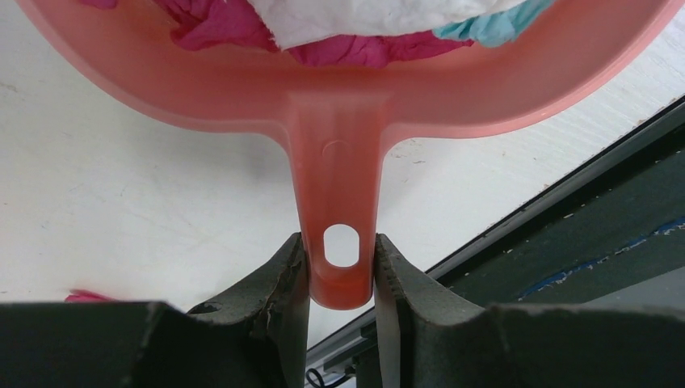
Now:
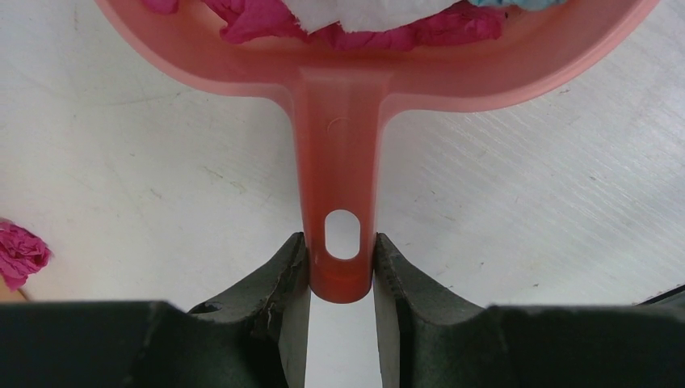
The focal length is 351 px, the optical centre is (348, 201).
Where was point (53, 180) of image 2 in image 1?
out of view
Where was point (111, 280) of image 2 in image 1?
[5, 231]
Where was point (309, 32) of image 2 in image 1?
moved
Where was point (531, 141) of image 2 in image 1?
out of view
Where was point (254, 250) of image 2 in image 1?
[181, 147]
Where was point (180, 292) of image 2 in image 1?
[105, 226]
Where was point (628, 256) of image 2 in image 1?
[650, 55]
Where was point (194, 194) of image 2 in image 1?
[65, 73]
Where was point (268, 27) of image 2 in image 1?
moved
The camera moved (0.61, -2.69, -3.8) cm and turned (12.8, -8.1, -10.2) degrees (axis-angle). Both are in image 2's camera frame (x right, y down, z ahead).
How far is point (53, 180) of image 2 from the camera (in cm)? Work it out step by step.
In image 1: out of view, so can't triangulate
Depth ≈ 19.6 cm
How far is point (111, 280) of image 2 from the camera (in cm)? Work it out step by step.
In image 1: (5, 231)
Lens distortion: small
Without the rotation = (5, 231) rotated by (-12.8, 8.1, 10.2) degrees = (78, 251)
Shift in x = 78 − 111 = -33 px
Pixels from centre = 78 − 348 = -270 px
Depth = (focal length × move right − pixels from centre × move ahead) / shift = (351 × 0.61 − (-270) × (-3.8)) / (-33) = (214.11 − 1026) / (-33) = -811.89 / (-33) = 24.6 cm
